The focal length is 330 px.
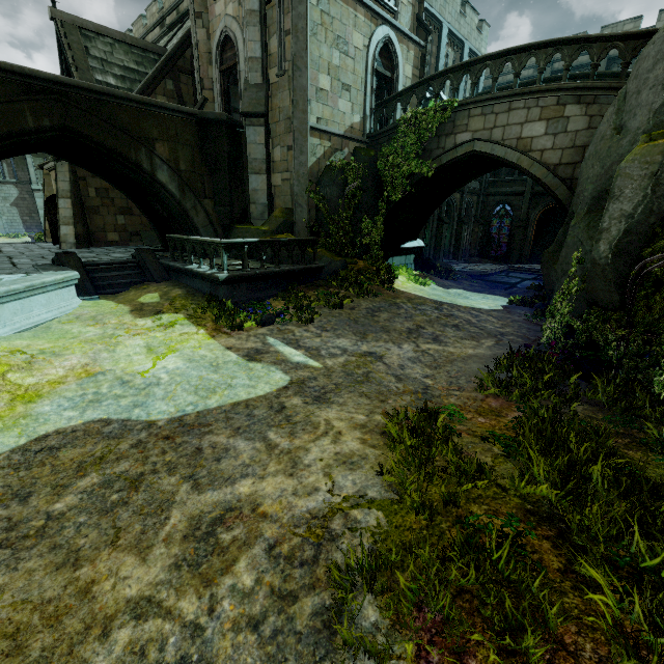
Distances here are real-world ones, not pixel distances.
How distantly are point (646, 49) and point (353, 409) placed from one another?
9738 millimetres

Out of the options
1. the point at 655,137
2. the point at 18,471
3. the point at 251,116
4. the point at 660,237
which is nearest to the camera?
the point at 18,471

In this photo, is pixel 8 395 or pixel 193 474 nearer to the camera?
pixel 193 474

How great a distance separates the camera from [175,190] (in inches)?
451

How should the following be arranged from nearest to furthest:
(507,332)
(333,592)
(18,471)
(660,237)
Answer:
1. (333,592)
2. (18,471)
3. (660,237)
4. (507,332)

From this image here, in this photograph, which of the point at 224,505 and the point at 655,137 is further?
the point at 655,137

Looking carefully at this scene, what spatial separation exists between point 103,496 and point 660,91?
11352 millimetres

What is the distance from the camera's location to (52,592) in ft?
9.00

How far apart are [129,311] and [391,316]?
7.33 m

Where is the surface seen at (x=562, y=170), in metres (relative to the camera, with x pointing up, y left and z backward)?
(4.84, -6.93, -9.97)

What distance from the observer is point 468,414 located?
532 cm

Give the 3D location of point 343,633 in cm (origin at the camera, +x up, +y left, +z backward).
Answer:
(-210, -8, -231)

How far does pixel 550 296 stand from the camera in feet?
36.0

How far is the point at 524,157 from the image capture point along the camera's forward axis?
1048 cm

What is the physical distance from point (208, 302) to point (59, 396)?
4.76 meters

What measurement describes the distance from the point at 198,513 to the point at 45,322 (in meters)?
7.55

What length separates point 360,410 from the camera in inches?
210

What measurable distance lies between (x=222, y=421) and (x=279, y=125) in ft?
41.1

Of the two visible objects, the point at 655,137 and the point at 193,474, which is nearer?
the point at 193,474

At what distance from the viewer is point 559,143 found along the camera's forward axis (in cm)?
988

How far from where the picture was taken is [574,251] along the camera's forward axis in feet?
26.8

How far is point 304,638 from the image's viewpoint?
95.7 inches

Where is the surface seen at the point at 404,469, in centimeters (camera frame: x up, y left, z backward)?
(-151, -79, -365)
